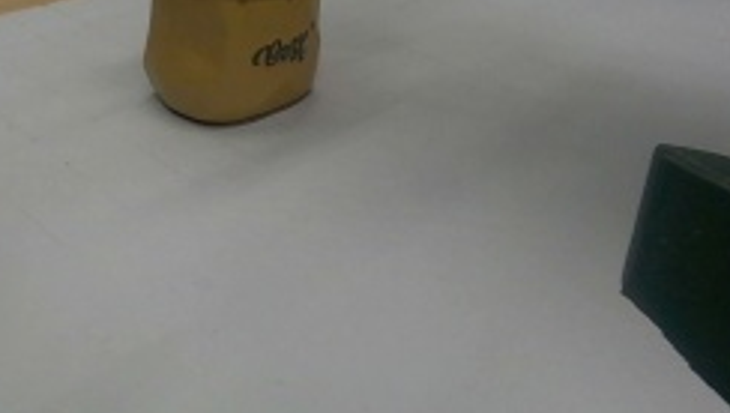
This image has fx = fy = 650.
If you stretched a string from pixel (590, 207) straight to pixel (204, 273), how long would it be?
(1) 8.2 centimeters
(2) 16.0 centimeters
2
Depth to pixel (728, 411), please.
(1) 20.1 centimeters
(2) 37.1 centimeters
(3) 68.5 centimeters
1
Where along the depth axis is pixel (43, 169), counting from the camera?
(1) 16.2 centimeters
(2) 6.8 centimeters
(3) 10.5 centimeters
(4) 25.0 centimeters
4
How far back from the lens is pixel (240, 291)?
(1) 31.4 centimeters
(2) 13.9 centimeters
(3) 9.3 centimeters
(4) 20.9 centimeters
4
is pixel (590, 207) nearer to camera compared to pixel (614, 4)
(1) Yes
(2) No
1
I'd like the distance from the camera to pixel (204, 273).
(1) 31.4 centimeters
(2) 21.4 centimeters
2
